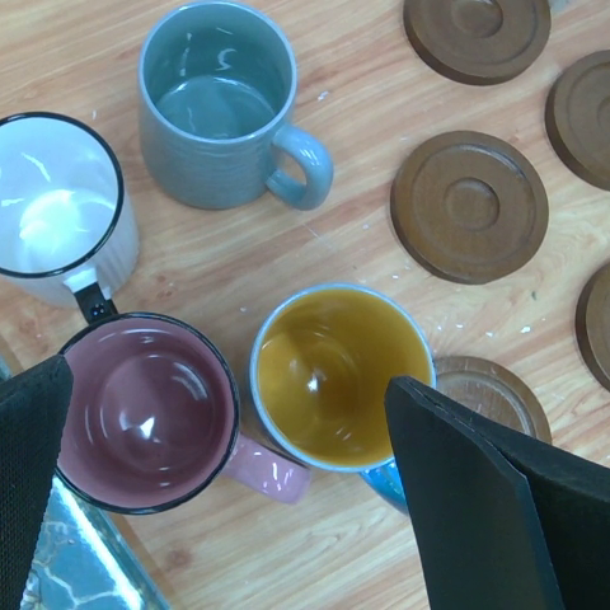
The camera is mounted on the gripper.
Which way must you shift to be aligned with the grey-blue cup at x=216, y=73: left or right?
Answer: left
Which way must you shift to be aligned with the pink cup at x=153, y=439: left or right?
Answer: left
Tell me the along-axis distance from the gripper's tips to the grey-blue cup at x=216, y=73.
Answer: 28.7 centimetres
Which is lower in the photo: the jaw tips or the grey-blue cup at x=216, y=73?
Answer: the jaw tips
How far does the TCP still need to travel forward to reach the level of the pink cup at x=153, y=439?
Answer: 7.6 centimetres
